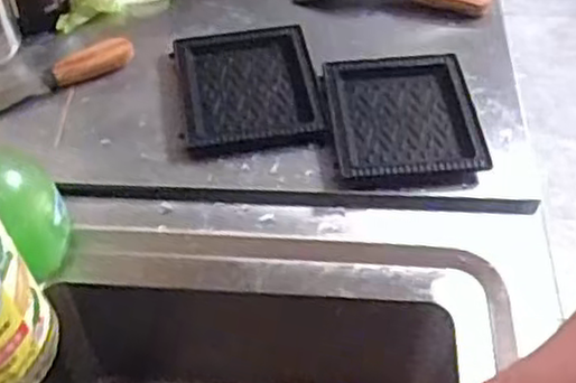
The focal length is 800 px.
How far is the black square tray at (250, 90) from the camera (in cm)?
75.4
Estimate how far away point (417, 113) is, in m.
0.715
